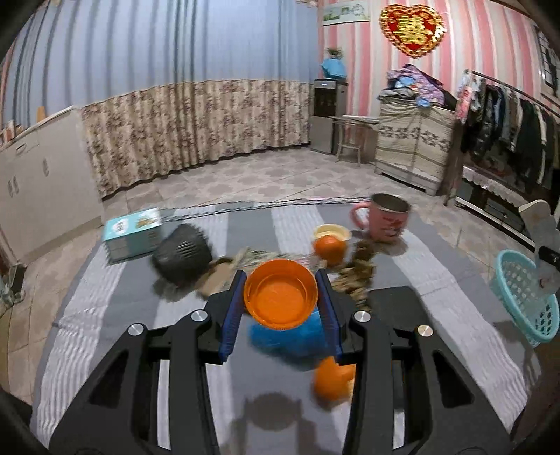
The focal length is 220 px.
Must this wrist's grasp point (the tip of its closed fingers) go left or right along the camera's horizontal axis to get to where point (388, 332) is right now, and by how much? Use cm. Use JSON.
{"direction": "right", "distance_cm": 3.8}

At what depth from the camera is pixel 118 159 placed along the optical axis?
1575mm

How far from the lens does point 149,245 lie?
311 millimetres

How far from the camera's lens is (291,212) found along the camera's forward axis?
1.389 feet

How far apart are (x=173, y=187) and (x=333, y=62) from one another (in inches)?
96.27

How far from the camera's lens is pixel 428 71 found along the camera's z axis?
1497 mm

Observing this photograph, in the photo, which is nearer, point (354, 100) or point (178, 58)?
point (178, 58)

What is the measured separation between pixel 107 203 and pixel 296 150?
237.4cm

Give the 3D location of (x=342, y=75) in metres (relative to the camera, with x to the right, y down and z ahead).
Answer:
(0.812, -1.906, 2.248)

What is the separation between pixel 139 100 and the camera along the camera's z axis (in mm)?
1454

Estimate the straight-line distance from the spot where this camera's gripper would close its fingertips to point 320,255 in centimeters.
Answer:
17.2

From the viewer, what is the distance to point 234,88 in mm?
2051

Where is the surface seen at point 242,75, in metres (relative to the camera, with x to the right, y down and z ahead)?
(-0.419, -1.663, 2.014)

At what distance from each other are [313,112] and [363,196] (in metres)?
1.654

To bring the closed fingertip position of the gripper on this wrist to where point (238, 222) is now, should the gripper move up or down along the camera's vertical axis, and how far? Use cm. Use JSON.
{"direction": "up", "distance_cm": 3.5}

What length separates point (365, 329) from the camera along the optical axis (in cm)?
6.5

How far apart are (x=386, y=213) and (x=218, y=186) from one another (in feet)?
5.432

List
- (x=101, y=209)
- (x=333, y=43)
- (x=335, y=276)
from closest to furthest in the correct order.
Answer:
1. (x=335, y=276)
2. (x=101, y=209)
3. (x=333, y=43)

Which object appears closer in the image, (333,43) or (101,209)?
(101,209)

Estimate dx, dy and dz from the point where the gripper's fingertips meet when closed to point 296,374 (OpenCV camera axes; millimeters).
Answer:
(16, 111, 40)

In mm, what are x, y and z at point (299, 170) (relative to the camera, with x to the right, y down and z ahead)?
(191, -520, 2109)

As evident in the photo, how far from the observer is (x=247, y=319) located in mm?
226

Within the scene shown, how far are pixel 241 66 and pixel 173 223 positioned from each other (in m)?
2.353

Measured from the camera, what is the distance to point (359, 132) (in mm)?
2312

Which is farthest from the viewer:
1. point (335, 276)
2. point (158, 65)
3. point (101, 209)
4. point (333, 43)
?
point (333, 43)

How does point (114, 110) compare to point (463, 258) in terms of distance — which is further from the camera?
point (114, 110)

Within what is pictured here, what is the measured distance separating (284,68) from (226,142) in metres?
1.220
